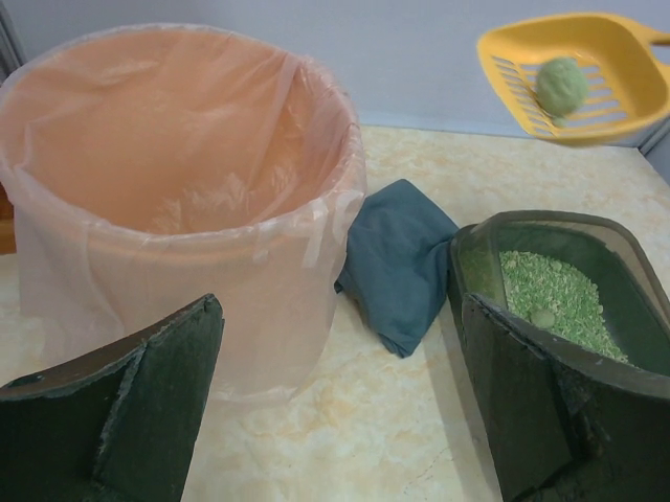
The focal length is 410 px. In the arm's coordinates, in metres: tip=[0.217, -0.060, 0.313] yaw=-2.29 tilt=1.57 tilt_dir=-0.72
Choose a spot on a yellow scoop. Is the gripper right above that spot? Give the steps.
Yellow scoop: at (610, 46)
Where the gripper would land: (283, 476)
Error right in the image ≈ 0.180 m
Error up in the image ≈ 0.209 m
Image right, in the arm's axes = (cos(yaw), sin(yaw)) = (cos(-2.29), sin(-2.29)) = (-0.659, -0.752)
Image up, in the arm's axes = (-sin(yaw), cos(yaw)) = (0.752, -0.659)
Move = error right × image right + error up × image up = 0.180 × (-0.659, -0.752) + 0.209 × (0.752, -0.659) = (0.039, -0.273) m
Goal = tip + move = (0.217, -0.060) + (0.039, -0.273) = (0.256, -0.333) m
Length of the move = √(0.039² + (-0.273)²) = 0.276 m
Lined up (within 0.02 m)? 0.276 ≥ 0.02, so no
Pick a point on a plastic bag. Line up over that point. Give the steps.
Plastic bag: at (182, 161)
Where the gripper would land: (283, 476)
Error right in the image ≈ -0.137 m
Error up in the image ≈ 0.247 m
Image right, in the arm's axes = (cos(yaw), sin(yaw)) = (cos(-2.29), sin(-2.29)) = (-0.659, -0.752)
Image up, in the arm's axes = (-sin(yaw), cos(yaw)) = (0.752, -0.659)
Move = error right × image right + error up × image up = -0.137 × (-0.659, -0.752) + 0.247 × (0.752, -0.659) = (0.276, -0.060) m
Goal = tip + move = (0.217, -0.060) + (0.276, -0.060) = (0.493, -0.120) m
Length of the move = √(0.276² + (-0.060)²) = 0.282 m
Lined up before moving (within 0.02 m)? 0.282 ≥ 0.02, so no
